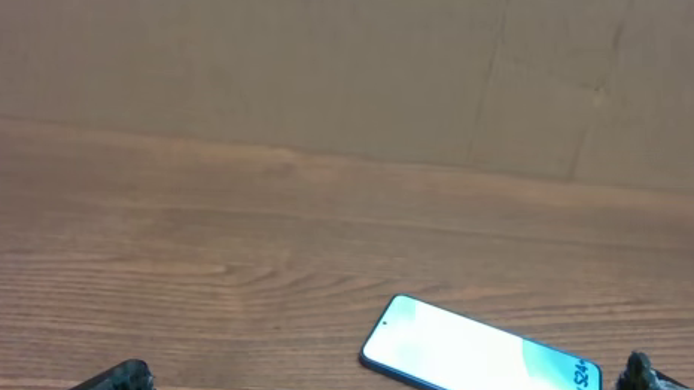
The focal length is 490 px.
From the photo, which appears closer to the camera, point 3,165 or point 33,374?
point 33,374

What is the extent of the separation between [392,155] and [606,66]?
0.944ft

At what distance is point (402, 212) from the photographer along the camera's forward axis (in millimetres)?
513

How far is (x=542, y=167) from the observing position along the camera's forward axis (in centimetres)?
63.4

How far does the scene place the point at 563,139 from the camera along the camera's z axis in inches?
24.23

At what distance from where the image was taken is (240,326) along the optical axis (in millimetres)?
346

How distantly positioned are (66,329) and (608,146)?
2.054ft

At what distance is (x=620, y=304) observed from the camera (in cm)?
40.3

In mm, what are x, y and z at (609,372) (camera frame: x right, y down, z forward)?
(192, 130, 330)

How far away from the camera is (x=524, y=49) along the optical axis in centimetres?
56.8

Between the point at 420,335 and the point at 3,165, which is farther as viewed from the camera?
the point at 3,165

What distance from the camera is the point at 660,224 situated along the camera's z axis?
546 mm

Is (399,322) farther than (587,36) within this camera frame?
No

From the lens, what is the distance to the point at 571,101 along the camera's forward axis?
0.59 m

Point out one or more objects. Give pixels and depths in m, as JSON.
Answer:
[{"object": "brown cardboard wall", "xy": [364, 52], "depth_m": 0.576}]

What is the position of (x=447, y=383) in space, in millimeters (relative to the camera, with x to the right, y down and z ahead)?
(65, 121, 302)

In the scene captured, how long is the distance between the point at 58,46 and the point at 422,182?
1.455ft

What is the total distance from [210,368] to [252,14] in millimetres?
401
